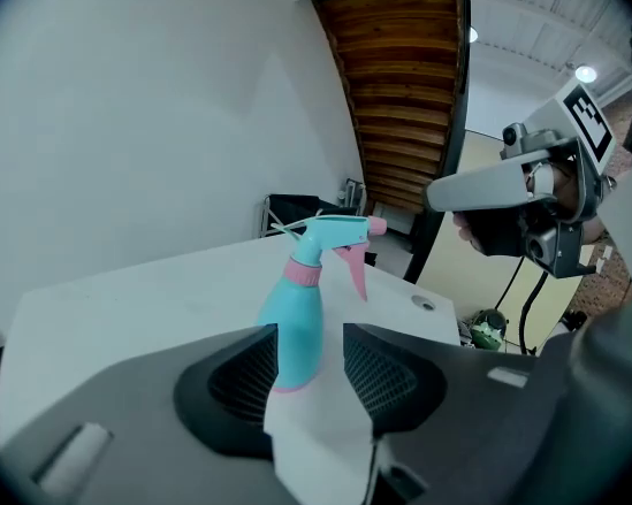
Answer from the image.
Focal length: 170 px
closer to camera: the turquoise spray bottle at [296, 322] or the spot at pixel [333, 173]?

the turquoise spray bottle at [296, 322]

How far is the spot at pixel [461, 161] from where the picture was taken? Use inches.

46.0 inches

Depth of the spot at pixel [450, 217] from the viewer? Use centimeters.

135.2 centimeters

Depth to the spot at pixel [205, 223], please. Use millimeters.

1009 millimeters

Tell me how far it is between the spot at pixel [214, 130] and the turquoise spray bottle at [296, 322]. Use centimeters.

115.9 centimeters

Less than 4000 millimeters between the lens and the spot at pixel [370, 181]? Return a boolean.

true

